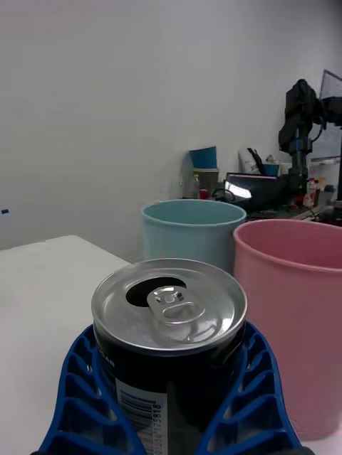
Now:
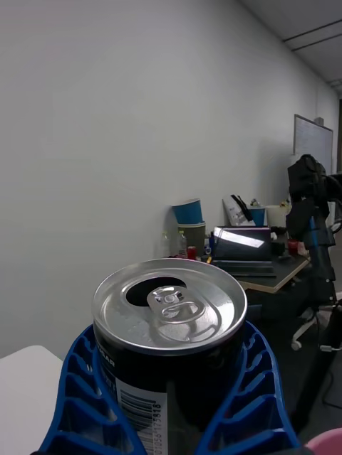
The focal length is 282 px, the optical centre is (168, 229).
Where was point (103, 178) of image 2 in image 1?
[128, 115]
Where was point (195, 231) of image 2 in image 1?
[209, 175]
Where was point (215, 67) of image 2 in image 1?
[246, 11]
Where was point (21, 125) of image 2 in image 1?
[57, 55]
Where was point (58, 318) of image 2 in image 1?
[82, 237]
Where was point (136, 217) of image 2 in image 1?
[155, 157]
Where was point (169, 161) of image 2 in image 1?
[190, 105]
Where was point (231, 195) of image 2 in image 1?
[248, 148]
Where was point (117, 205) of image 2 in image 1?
[139, 142]
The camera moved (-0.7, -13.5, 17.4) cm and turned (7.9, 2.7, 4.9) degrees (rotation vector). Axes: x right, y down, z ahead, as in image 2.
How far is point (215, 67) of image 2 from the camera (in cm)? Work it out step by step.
Match in image 1: (246, 11)
Lens distortion: too large to triangulate
Depth ≈ 222.8 cm
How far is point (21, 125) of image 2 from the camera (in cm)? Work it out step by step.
Match in image 1: (57, 55)
Lens distortion: too large to triangulate
Depth ≈ 117.9 cm
